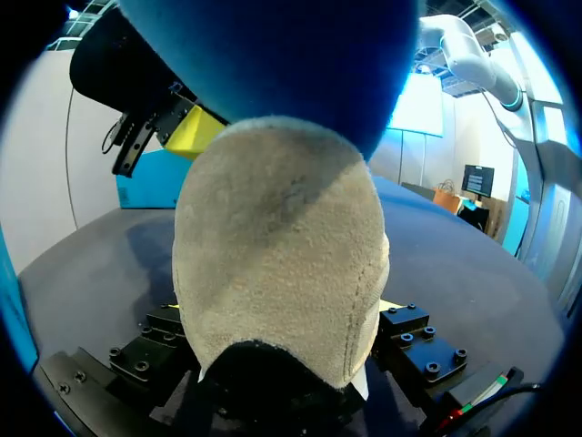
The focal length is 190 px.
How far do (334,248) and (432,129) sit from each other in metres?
2.01

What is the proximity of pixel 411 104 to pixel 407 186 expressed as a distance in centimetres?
84.5

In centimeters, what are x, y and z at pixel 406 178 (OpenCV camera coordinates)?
(132.3, -50.2, 185.4)

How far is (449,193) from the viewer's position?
1.29 metres

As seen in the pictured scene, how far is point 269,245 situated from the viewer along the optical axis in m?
0.04

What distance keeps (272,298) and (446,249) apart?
0.30 m

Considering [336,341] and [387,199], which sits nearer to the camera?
[336,341]

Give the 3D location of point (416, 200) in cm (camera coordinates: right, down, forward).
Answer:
(39.0, -6.9, 49.2)

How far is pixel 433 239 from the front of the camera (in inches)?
9.87

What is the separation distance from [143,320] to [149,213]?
336 millimetres

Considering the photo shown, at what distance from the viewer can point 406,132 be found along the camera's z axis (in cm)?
164.8

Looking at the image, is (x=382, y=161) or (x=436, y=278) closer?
(x=436, y=278)

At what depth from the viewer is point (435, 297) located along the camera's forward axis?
0.447 feet

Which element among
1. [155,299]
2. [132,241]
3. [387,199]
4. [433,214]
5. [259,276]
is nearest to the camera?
[259,276]

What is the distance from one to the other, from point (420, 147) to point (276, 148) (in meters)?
2.21

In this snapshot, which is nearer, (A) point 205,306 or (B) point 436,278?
(A) point 205,306

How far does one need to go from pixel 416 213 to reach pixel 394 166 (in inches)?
74.49

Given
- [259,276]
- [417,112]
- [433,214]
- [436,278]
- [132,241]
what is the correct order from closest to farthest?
[259,276], [436,278], [132,241], [433,214], [417,112]

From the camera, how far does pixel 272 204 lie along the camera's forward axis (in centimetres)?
4.3

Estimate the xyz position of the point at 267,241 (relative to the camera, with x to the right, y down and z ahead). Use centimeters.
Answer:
(-0.5, 0.4, 4.3)

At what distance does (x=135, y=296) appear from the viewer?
5.14 inches

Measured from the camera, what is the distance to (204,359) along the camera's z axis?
0.05 meters

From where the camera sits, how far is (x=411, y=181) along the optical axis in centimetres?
179.8
